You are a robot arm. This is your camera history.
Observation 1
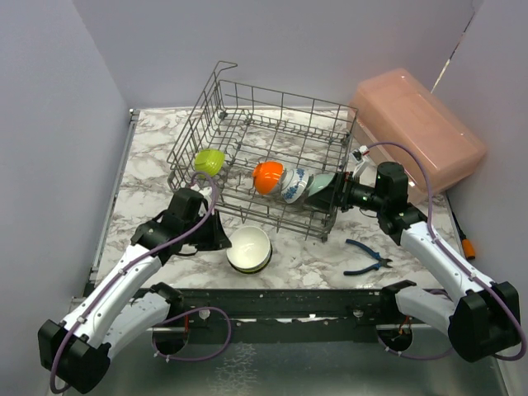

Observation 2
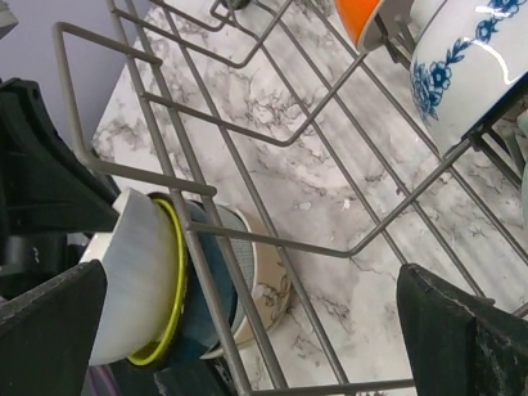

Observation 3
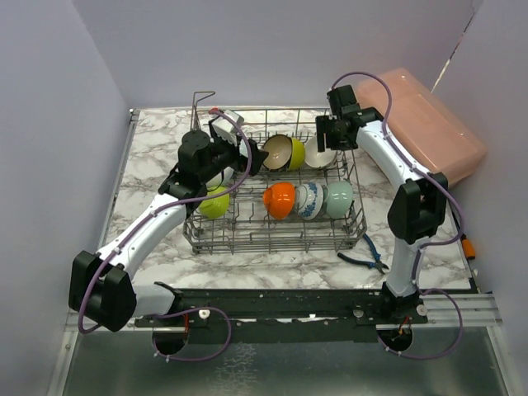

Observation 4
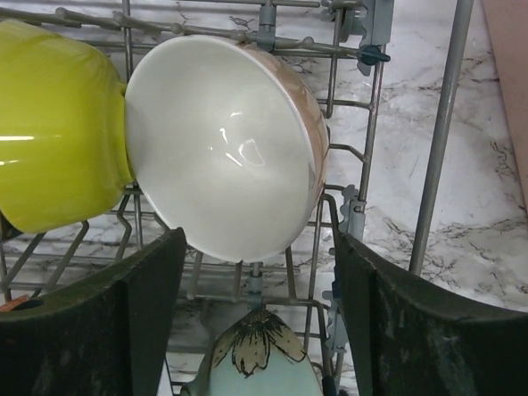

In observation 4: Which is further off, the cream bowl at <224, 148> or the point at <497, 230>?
the point at <497, 230>

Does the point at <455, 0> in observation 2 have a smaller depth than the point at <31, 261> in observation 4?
yes

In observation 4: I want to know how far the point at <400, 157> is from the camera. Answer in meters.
0.279 m

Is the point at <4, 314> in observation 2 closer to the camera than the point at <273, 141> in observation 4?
yes

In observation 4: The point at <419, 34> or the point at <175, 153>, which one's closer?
the point at <175, 153>

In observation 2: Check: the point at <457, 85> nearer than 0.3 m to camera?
yes

